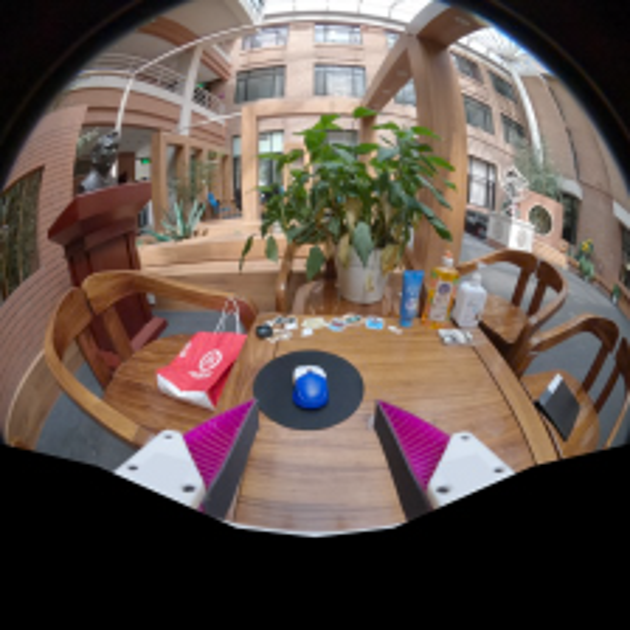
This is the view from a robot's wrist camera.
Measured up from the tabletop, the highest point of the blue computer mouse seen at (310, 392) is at 46 mm.
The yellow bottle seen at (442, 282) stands 197 mm high.
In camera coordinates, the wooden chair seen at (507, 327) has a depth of 944 mm.
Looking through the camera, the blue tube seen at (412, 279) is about 598 mm away.
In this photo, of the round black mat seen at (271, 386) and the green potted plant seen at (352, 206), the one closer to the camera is the round black mat.
